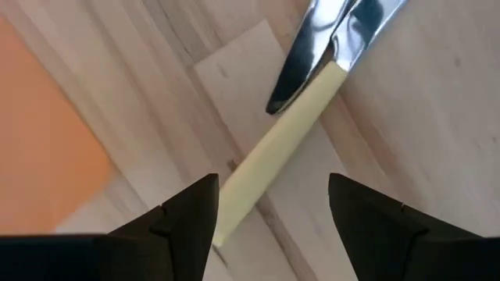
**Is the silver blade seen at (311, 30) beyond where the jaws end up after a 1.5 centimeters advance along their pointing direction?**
yes

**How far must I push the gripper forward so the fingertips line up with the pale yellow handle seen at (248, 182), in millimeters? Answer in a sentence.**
The forward distance from the fingertips along the gripper's axis to the pale yellow handle seen at (248, 182) is 18 millimeters.

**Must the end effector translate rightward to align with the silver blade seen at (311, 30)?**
yes

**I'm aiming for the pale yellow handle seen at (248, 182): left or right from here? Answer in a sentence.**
For alignment with the pale yellow handle seen at (248, 182), the direction of travel is left.

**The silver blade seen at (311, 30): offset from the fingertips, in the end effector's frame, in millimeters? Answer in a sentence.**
The hand-frame displacement from the fingertips to the silver blade seen at (311, 30) is 16 millimeters right, 64 millimeters up and 26 millimeters forward.

